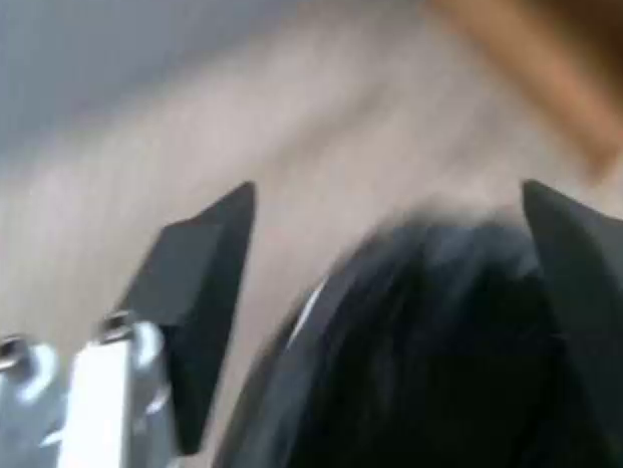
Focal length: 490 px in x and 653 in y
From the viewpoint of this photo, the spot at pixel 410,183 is sixty-seven centimetres away.
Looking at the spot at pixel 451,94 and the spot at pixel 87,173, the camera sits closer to the spot at pixel 87,173.
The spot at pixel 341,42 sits seventy-eight centimetres from the camera.
